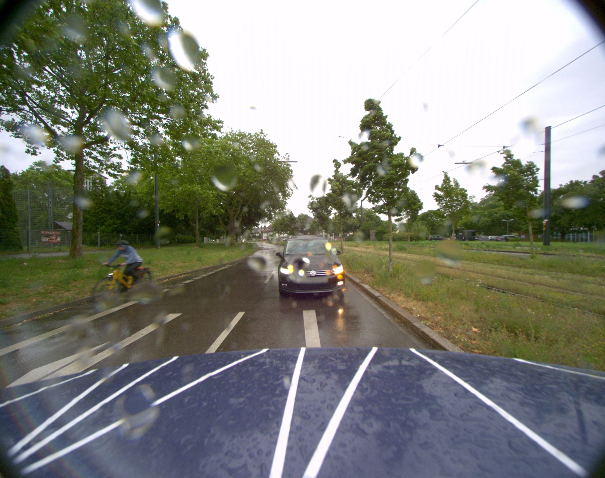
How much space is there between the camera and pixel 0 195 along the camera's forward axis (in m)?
13.3

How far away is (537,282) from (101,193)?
31335 mm

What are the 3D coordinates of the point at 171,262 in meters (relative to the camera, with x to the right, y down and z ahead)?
(-7.78, 1.23, 12.50)

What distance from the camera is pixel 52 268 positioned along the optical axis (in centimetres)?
855

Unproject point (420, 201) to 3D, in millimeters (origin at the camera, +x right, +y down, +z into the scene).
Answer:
(12573, -4339, 22861)

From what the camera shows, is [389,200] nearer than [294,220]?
Yes

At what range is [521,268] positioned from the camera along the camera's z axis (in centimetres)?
986

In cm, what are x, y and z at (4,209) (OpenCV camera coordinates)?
(-1882, -202, 1337)

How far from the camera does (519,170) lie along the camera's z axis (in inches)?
466

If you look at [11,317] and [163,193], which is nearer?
[11,317]

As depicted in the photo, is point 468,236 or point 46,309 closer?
point 46,309

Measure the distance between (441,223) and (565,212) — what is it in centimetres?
1823

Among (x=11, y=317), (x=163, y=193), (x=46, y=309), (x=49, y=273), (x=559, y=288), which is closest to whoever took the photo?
(x=11, y=317)

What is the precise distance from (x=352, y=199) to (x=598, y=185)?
34.9 metres

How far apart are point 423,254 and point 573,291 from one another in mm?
11884

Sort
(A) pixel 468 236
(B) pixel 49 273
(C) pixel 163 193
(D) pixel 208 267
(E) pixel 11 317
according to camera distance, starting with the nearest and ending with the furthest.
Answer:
(E) pixel 11 317 → (B) pixel 49 273 → (D) pixel 208 267 → (C) pixel 163 193 → (A) pixel 468 236

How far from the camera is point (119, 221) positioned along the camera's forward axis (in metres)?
21.5

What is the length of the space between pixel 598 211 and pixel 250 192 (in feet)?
154

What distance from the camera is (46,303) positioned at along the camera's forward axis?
5367 millimetres

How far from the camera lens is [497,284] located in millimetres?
6878

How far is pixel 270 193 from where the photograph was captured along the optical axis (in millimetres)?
27381

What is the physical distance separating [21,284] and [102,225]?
1802 centimetres

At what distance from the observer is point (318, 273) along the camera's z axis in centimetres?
517
